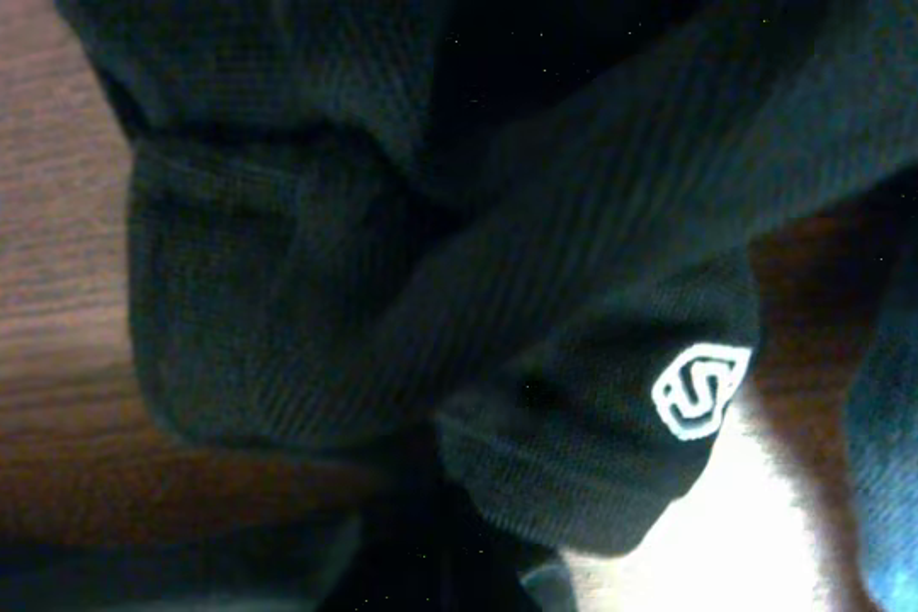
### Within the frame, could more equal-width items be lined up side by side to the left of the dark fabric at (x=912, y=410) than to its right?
yes

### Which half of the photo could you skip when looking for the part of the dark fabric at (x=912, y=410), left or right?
left

